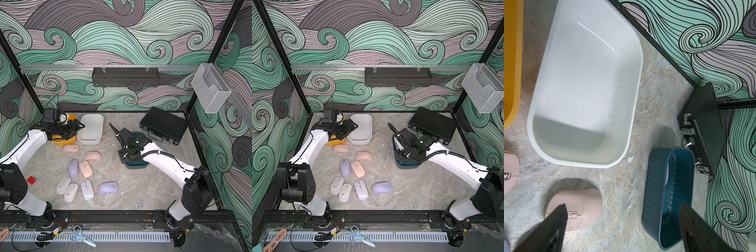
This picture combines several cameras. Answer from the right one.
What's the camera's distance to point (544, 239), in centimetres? 6.4 centimetres
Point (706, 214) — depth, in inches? 29.4 inches
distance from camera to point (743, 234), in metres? 0.642 metres
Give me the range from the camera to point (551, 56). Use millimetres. 229 millimetres
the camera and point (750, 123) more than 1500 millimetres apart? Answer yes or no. no
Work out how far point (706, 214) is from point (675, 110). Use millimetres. 591 millimetres
